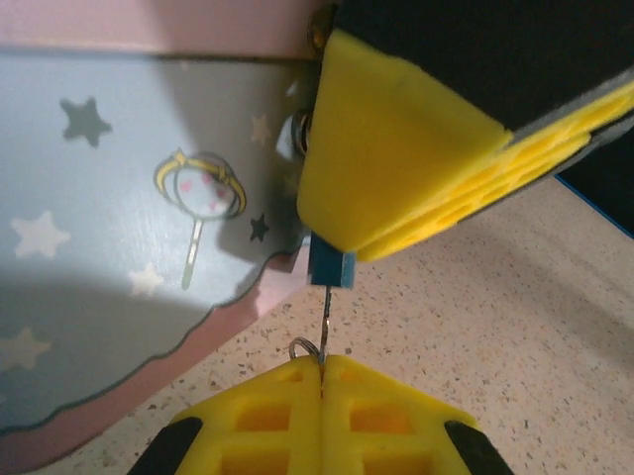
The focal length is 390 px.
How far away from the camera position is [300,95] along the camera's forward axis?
0.080 m

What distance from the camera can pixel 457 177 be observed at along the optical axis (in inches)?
2.39

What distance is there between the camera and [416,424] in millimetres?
63

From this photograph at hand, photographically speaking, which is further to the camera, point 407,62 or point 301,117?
point 301,117

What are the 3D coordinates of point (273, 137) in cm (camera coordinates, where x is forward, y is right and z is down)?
(8.0, -0.9, -2.1)

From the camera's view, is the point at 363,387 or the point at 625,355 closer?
the point at 363,387

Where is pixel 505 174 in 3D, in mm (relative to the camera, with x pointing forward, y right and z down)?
(81, 40, -13)

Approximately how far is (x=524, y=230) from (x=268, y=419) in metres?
0.390

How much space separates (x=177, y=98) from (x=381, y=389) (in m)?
0.064

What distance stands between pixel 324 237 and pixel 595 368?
29.7 centimetres

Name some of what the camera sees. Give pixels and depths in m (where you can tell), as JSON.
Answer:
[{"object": "padlock", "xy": [332, 266], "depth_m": 0.084}, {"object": "key", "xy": [324, 317]}, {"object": "small wire ring", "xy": [306, 346]}, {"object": "tin box", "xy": [119, 247]}]

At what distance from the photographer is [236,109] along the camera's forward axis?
0.071m

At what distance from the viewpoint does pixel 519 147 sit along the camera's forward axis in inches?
2.41

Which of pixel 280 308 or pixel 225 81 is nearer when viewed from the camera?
pixel 225 81

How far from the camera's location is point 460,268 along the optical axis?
0.286m

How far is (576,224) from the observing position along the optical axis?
0.478m

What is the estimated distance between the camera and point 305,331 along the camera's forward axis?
0.609 ft

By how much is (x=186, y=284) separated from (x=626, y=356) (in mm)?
371
